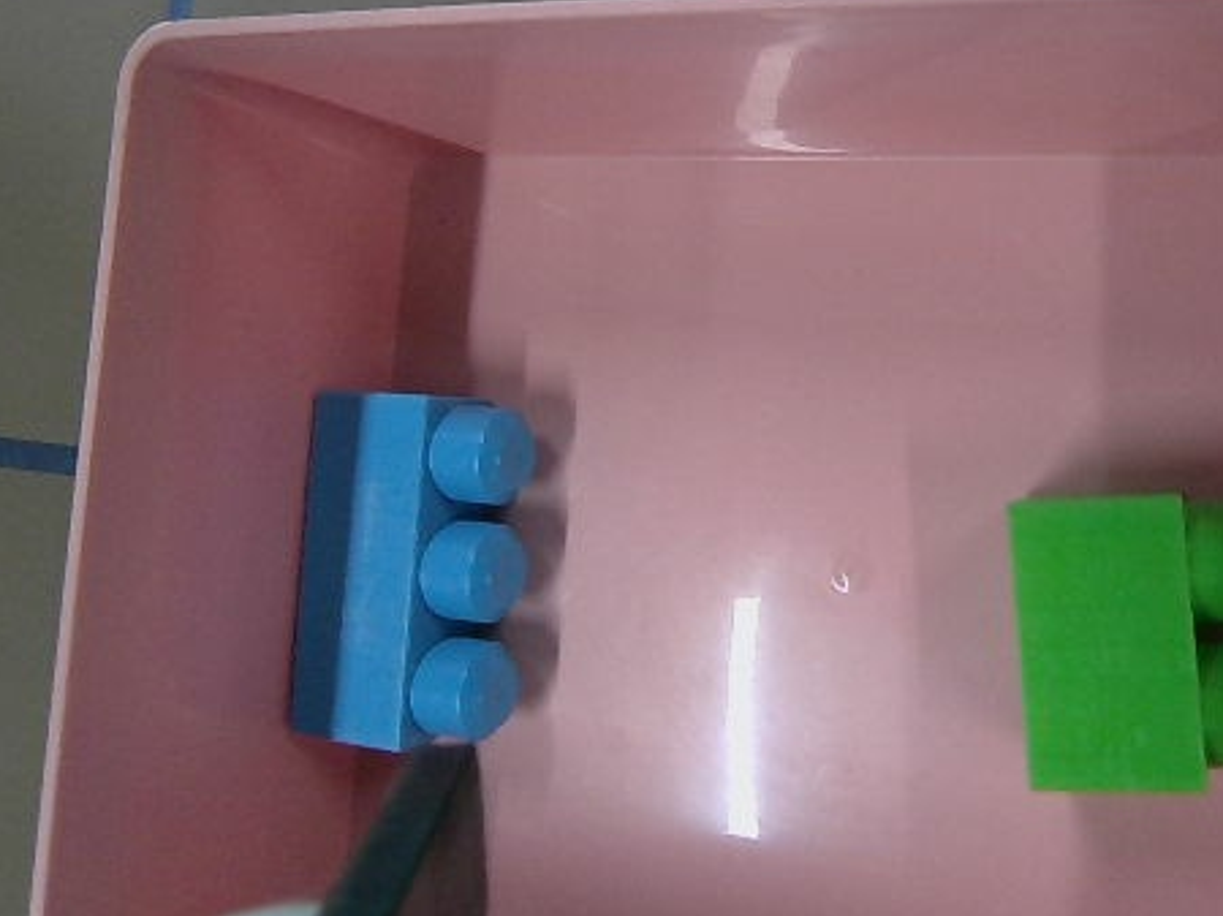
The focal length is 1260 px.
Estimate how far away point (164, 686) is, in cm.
31.4
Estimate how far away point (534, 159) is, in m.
0.376
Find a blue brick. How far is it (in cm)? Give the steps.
Pixel: (370, 626)
Edges: (400, 750), (425, 397)
Size in pixels = sqrt((425 - 400)**2 + (750 - 397)**2) = 354 px
Actual size ~ 9.3 cm
Depth = focal length * actual size / size in pixels = 1260 * 9.3 / 354 = 33.1 cm
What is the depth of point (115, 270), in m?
0.299
